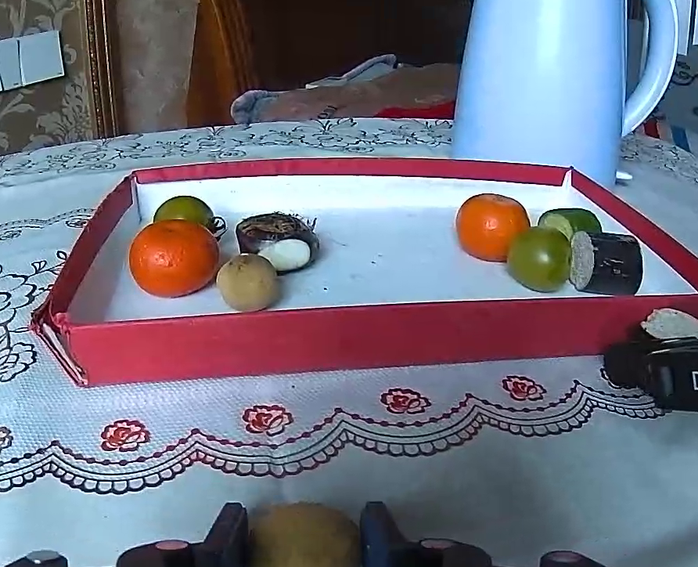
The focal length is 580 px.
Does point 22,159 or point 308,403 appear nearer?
point 308,403

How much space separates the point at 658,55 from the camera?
18.27 inches

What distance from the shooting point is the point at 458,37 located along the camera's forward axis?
2.225 meters

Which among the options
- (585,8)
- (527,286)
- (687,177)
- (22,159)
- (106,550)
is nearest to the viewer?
(106,550)

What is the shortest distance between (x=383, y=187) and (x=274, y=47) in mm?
1035

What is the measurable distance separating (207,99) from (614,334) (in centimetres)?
115.0

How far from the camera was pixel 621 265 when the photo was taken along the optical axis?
29.4 centimetres

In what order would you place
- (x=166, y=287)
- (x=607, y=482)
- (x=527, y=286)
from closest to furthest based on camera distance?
(x=607, y=482)
(x=166, y=287)
(x=527, y=286)

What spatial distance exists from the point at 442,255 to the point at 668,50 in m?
0.341

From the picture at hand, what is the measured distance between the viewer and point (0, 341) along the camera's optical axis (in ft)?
0.808

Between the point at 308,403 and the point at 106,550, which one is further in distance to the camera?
the point at 308,403

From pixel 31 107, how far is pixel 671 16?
95.5 cm

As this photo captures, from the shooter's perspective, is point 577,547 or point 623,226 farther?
point 623,226

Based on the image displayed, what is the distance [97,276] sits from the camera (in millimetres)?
275

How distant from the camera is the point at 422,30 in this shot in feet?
6.392

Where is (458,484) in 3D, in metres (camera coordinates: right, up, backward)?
(0.037, -0.066, -0.185)

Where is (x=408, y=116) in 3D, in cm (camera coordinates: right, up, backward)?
(13.2, 36.4, -123.4)

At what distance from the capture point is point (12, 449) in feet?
0.601

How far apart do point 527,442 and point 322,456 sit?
7.7 cm

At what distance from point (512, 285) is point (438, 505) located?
0.162m

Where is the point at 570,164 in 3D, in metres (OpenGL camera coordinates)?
(0.180, 0.100, -0.448)

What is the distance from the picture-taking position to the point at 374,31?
1.669 meters

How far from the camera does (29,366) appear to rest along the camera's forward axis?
0.228 metres
